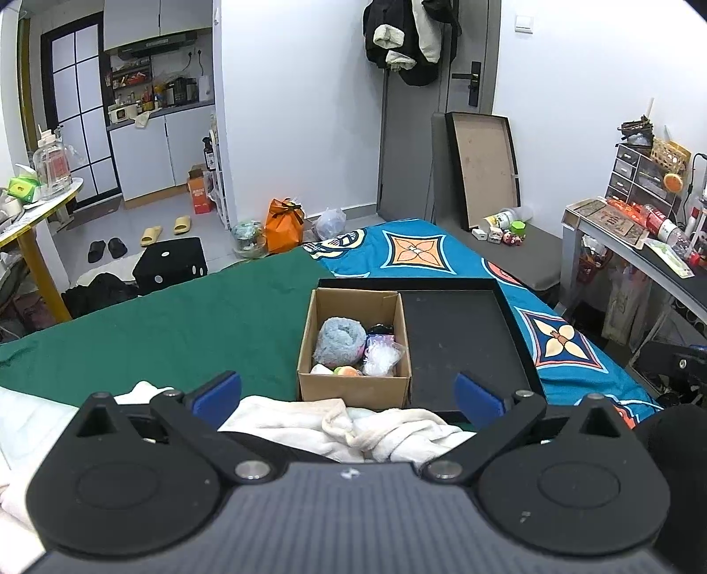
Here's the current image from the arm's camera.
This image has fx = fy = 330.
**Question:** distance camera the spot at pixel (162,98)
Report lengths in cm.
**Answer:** roughly 210.0 cm

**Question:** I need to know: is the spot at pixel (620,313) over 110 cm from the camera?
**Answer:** no

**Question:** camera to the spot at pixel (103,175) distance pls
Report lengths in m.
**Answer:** roughly 2.307 m

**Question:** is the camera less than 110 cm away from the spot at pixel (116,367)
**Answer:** yes

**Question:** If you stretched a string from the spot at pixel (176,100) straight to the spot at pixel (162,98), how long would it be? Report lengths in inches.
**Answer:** roughly 5.9 in

